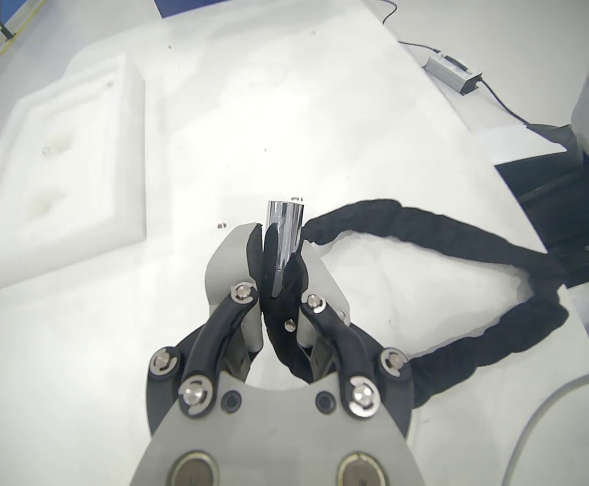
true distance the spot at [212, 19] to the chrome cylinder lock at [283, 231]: 53.4 cm
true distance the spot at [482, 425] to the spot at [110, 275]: 33.7 cm
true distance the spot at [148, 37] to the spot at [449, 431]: 71.2 cm
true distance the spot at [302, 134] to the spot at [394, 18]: 198.1 cm
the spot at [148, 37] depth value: 40.2 cm
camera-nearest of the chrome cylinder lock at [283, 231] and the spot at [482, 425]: the chrome cylinder lock at [283, 231]
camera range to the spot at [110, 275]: 21.5 cm
